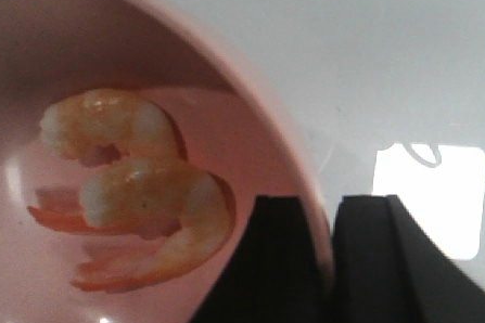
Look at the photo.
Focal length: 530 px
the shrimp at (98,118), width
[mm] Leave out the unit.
17
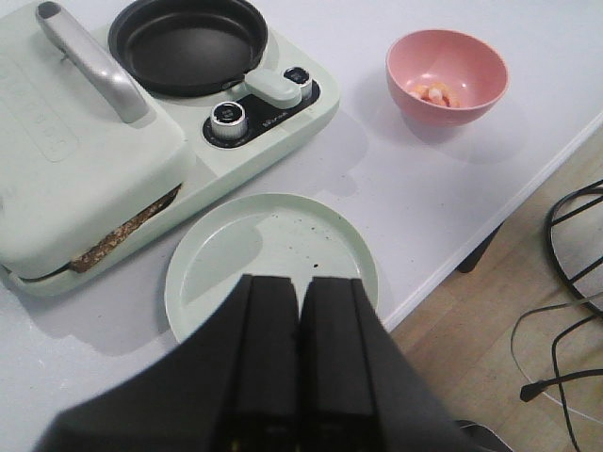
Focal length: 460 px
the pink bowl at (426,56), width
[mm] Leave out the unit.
136
